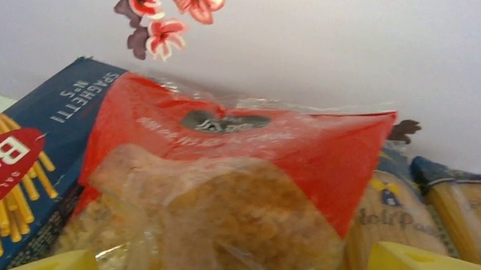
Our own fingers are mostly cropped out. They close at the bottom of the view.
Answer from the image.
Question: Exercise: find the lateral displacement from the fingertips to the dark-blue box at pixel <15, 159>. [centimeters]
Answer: 10.8 centimeters left

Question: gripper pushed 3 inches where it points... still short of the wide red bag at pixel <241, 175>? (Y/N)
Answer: N

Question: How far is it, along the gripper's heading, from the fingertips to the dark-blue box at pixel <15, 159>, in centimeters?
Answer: Around 7.2 centimeters

